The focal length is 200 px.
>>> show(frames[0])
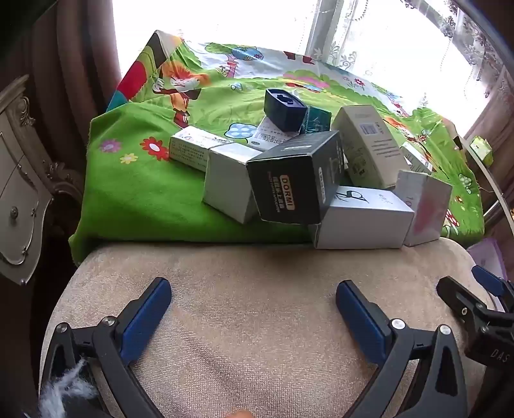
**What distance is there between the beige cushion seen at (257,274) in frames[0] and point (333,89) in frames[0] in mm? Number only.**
585

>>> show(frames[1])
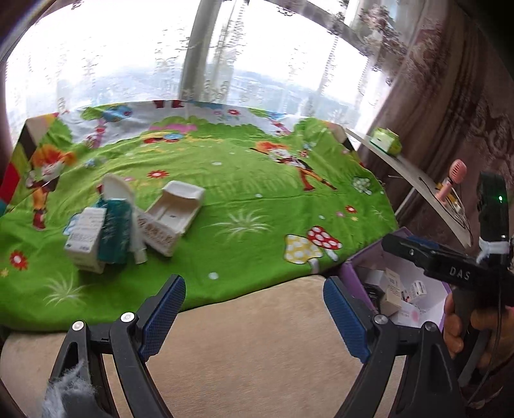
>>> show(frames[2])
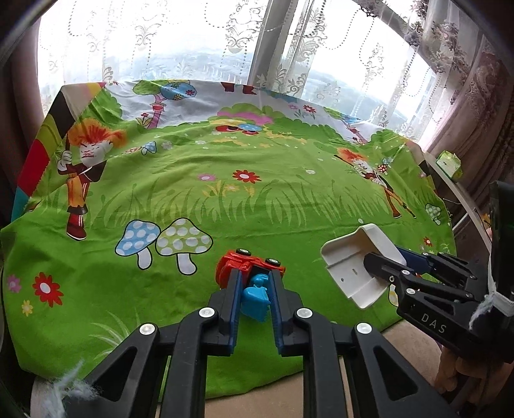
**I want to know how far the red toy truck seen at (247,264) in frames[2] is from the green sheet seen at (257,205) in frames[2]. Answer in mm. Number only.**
123

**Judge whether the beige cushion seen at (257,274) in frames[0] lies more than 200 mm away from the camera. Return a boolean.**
False

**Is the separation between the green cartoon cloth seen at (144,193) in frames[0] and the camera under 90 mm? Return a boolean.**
False

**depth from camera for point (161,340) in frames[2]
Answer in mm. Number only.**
63

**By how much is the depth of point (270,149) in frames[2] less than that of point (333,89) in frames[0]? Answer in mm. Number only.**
90

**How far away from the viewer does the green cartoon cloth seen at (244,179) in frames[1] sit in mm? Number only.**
371

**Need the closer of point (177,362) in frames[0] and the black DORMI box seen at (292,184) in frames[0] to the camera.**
point (177,362) in frames[0]

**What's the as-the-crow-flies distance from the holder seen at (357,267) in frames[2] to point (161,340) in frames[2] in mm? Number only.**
160

